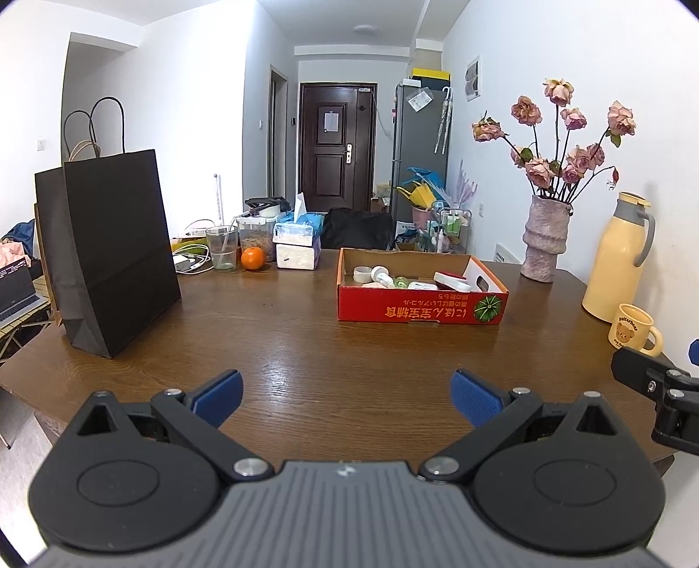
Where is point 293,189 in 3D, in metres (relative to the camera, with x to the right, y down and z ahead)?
(-0.835, -1.571, 4.822)

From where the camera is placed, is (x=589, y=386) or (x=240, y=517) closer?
(x=240, y=517)

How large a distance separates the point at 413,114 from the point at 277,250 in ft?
9.337

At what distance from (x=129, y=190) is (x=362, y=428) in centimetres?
54.5

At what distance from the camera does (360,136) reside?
4629 mm

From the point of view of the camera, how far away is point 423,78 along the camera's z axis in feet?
9.338

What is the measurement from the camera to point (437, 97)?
2821 mm

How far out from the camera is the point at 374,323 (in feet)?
1.954

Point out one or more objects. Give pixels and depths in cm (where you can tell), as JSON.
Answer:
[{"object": "tape roll", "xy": [361, 273], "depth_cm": 75.9}, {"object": "black paper bag", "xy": [109, 249], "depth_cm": 43.0}, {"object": "wooden table", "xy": [306, 349], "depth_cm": 51.8}, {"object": "yellow thermos", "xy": [618, 257], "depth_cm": 55.7}, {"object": "glass", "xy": [223, 247]}, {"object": "flower vase", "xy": [545, 238], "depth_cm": 77.5}]

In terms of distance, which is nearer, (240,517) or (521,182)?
(240,517)

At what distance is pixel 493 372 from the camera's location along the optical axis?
1.535 ft

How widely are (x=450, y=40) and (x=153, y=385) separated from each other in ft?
12.471

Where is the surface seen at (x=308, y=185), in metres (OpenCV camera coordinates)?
(-0.633, -1.699, 4.988)

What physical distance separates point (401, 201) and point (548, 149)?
87.99 inches

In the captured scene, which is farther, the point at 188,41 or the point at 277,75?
the point at 277,75

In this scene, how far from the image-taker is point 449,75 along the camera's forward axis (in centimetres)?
278.2

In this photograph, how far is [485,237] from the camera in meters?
2.020

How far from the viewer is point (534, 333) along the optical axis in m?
0.572
